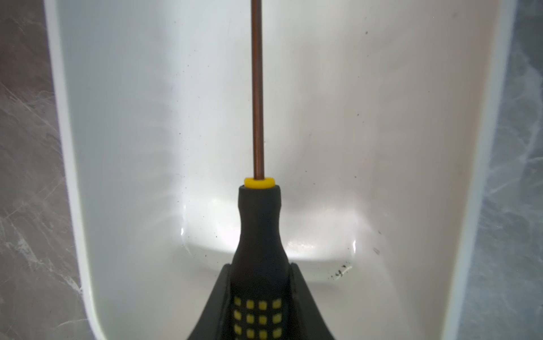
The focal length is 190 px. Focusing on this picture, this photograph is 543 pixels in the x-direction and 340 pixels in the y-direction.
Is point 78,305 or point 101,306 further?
point 78,305

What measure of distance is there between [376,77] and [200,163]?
0.425ft

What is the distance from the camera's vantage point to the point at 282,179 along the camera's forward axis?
0.137m

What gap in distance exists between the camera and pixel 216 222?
0.483 ft

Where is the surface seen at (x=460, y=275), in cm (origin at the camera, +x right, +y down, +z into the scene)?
(7.1, 3.8, 6.9)

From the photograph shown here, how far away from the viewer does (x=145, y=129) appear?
0.119m

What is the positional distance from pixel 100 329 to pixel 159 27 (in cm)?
16.6

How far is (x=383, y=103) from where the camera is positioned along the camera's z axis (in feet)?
0.376

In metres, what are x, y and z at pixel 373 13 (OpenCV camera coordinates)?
(0.065, -0.085, 0.114)

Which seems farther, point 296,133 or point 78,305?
point 78,305

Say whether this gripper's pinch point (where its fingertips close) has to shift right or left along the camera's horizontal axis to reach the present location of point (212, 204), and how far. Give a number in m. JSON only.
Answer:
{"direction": "left", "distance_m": 0.039}

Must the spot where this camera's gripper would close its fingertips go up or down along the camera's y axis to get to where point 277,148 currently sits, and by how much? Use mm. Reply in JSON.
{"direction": "up", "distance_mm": 61}

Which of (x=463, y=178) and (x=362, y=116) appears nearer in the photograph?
(x=463, y=178)

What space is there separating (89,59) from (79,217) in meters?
0.068

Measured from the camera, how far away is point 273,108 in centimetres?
13.1

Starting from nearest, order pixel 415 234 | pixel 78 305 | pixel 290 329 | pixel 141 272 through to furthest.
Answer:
1. pixel 290 329
2. pixel 415 234
3. pixel 141 272
4. pixel 78 305

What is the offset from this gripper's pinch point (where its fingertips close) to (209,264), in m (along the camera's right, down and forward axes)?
(-0.044, 0.024, 0.059)

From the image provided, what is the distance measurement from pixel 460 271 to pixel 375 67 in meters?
0.104

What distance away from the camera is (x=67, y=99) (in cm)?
8.1

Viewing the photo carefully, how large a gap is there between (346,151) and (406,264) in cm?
6.6

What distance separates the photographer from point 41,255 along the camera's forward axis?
18.1 cm

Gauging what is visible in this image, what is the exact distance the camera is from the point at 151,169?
0.409ft

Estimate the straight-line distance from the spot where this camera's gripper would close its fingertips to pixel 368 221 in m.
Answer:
0.078

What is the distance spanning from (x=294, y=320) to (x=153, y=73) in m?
0.144

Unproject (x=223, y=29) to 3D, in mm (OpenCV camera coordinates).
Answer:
(-28, -85, 127)

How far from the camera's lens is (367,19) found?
0.379 ft

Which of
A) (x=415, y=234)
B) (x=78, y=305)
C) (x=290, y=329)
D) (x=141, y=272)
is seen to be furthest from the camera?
(x=78, y=305)
